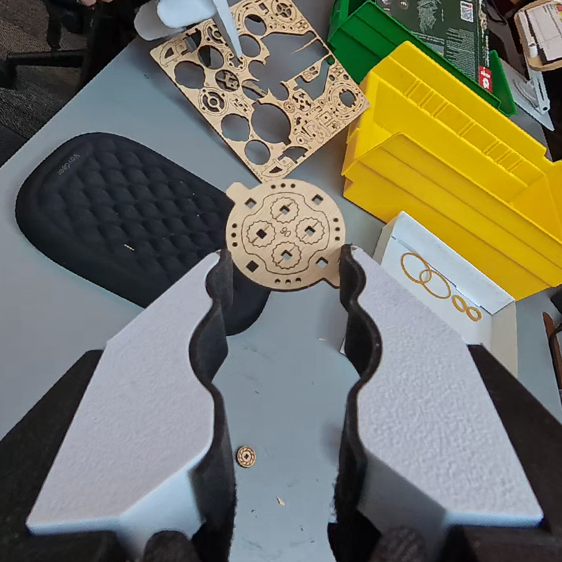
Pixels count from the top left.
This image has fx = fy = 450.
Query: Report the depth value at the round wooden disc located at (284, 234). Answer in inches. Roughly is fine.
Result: Around 6 inches.
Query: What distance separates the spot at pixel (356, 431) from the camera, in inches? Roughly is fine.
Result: Its depth is about 3 inches.
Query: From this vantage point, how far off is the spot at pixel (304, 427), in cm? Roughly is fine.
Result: 33 centimetres, roughly.
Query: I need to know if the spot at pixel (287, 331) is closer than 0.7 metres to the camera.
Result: Yep
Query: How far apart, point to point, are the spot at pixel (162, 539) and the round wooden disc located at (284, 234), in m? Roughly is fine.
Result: Close to 0.11 metres.
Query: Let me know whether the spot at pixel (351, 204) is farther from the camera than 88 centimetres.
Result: Nope
